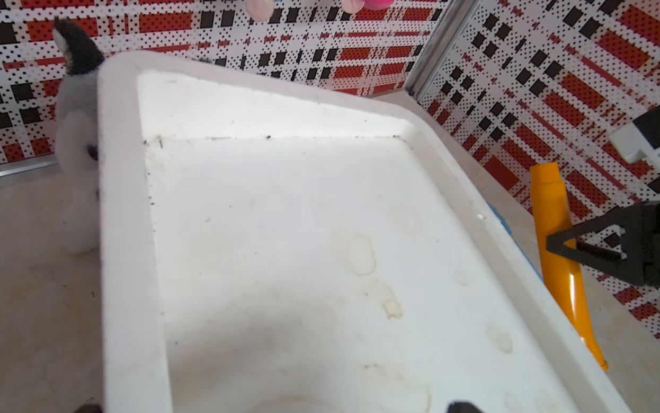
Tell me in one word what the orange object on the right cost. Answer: Unknown
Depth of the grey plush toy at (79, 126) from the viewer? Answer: 22.4 centimeters.
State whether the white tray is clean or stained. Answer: Stained with brownish marks
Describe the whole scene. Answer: A large white tray with raised edges and a few brownish stains fills the middle of the view. A grey and white plush toy sits behind its left edge, and a black gripper is by an orange object on the right. The backdrop is a red, black and white patterned covering.
